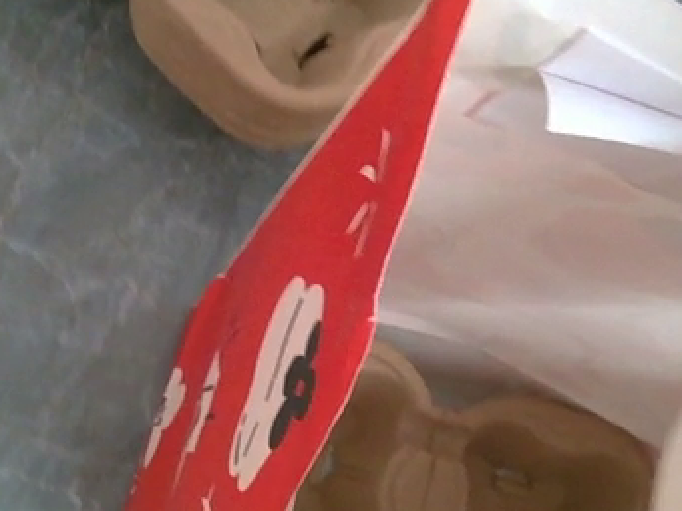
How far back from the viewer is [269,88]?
0.930 ft

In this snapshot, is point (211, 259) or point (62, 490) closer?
point (62, 490)

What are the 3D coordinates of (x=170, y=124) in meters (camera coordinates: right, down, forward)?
(-0.078, -0.059, 0.359)

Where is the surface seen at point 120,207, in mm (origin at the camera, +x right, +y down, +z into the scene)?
(-96, -21, 344)

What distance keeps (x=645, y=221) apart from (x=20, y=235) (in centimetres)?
25.5

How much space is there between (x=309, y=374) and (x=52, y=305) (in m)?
0.249

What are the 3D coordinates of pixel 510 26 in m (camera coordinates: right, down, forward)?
(0.026, -0.035, 0.120)

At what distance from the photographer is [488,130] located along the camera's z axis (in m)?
0.152

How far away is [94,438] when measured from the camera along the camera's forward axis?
31.9cm

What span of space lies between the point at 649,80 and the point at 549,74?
0.016m

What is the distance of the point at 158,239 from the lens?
1.134 feet

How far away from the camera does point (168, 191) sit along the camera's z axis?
0.352 m

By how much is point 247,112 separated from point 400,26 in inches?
2.70

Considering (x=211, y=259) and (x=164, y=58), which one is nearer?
(x=164, y=58)

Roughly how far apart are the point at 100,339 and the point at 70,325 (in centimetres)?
1.3

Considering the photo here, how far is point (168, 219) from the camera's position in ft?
1.144

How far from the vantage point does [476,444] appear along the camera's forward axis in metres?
0.329

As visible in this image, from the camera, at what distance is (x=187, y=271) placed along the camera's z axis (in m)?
0.346

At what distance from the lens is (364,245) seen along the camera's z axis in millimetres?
102

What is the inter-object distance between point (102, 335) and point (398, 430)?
13.0 centimetres
